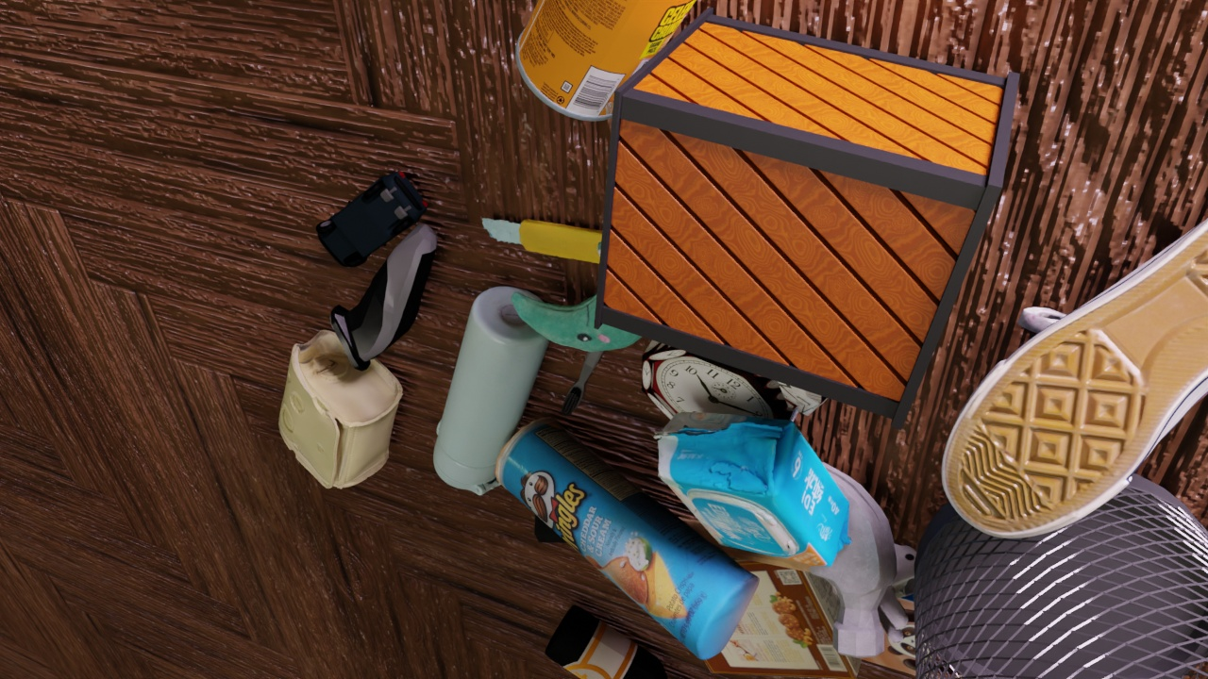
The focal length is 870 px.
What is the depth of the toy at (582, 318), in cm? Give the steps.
Edges: (511, 294), (639, 339)
Physical span across the view ≈ 9.8 cm
Span in the image = √((639 - 511)² + (339 - 294)²) = 136 px
Depth = focal length · physical span / span in the image = 870 · 9.8 / 136 = 62.7 cm
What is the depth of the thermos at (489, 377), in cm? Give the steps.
Edges: (520, 289), (463, 489)
Physical span across the view ≈ 17.5 cm
Span in the image = √((520 - 463)² + (489 - 289)²) = 208 px
Depth = focal length · physical span / span in the image = 870 · 17.5 / 208 = 73.2 cm
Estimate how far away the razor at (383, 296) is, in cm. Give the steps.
Edges: (436, 234), (336, 335)
Physical span across the view ≈ 11.7 cm
Span in the image = √((436 - 336)² + (335 - 234)²) = 142 px
Depth = focal length · physical span / span in the image = 870 · 11.7 / 142 = 71.7 cm
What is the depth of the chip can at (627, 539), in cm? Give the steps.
Edges: (504, 446), (738, 625)
Physical span across the view ≈ 23.2 cm
Span in the image = √((738 - 504)² + (625 - 446)²) = 295 px
Depth = focal length · physical span / span in the image = 870 · 23.2 / 295 = 68.4 cm
